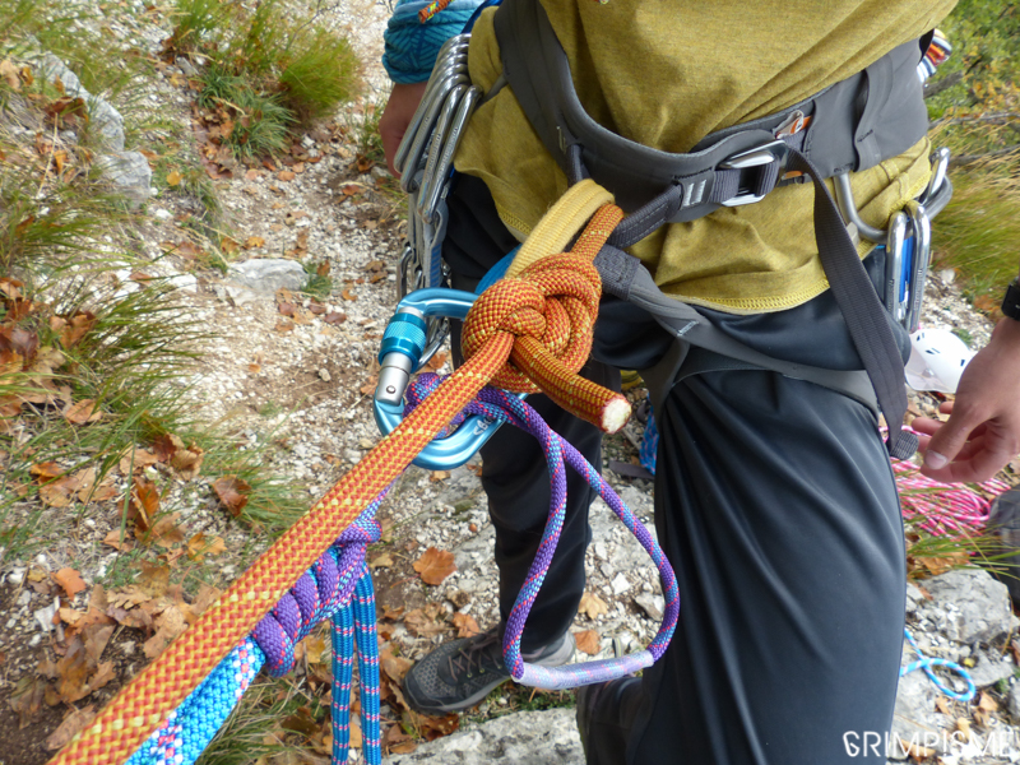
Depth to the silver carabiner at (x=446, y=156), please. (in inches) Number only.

20.5

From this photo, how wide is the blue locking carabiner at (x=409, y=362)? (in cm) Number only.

6.6

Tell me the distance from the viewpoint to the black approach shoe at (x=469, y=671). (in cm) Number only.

85.1

